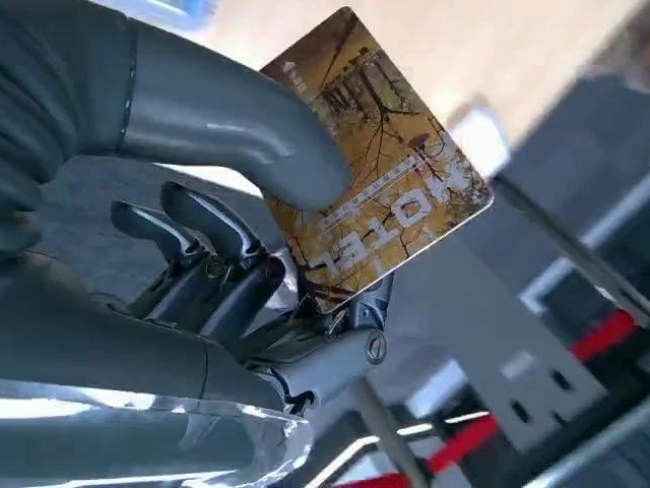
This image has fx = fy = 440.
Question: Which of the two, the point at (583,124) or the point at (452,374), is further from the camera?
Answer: Farther: the point at (452,374)

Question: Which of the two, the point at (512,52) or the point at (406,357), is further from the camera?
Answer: Farther: the point at (406,357)

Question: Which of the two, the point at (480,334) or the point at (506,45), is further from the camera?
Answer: Farther: the point at (480,334)

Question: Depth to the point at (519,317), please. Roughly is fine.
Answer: Estimated at 932 millimeters.

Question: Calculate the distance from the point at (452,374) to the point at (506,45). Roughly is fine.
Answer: Straight line: 3374 millimeters.

